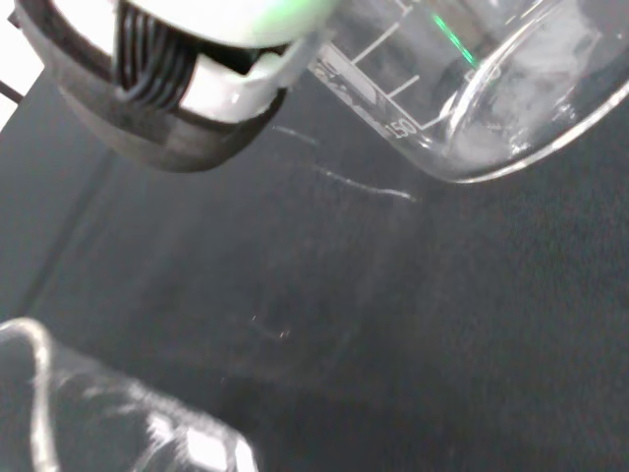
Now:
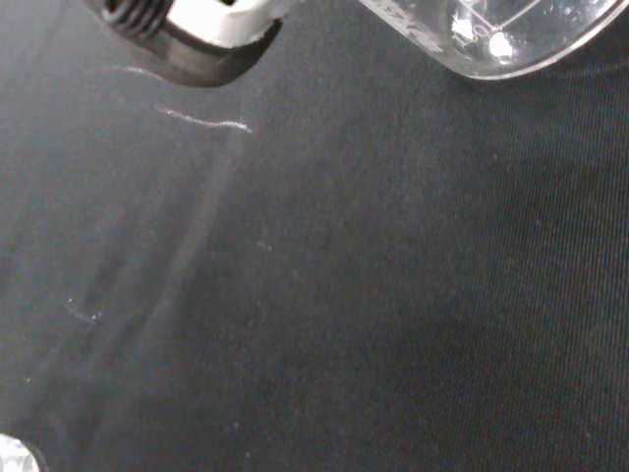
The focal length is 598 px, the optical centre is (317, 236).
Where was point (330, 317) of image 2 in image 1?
[508, 351]
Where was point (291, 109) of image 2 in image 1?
[451, 189]
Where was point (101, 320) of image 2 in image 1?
[289, 337]
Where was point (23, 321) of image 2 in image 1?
[206, 333]
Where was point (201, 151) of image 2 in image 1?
[367, 212]
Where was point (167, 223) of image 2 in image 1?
[342, 266]
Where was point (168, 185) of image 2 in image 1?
[338, 235]
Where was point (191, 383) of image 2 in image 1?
[387, 391]
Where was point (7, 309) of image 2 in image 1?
[186, 322]
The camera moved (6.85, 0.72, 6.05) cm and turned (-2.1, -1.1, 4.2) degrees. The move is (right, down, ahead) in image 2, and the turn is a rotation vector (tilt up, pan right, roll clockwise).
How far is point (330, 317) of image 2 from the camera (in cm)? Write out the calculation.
Match in image 1: (508, 351)
Lens distortion: small
With the camera's turn undone = (508, 351) rotated by (2.1, 1.1, -4.2) degrees = (527, 314)
Parallax in x = 527 - 330 = 197 px
Pixels from centre = 527 - 317 = 210 px
Depth = (focal length · move right - pixels from centre · move ahead) / parallax = (598 · 6.85 - 210 · 6.05) / 197 = (4096.3 - 1270.5) / 197 = 2825.8 / 197 = 14.3 cm
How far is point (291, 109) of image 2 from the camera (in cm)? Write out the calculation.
Match in image 1: (451, 189)
Lens distortion: small
With the camera's turn undone = (451, 189) rotated by (2.1, 1.1, -4.2) degrees = (459, 156)
Parallax in x = 459 - 291 = 168 px
Pixels from centre = 459 - 317 = 142 px
Depth = (focal length · move right - pixels from centre · move ahead) / parallax = (598 · 6.85 - 142 · 6.05) / 168 = (4096.3 - 859.1) / 168 = 3237.2 / 168 = 19.3 cm
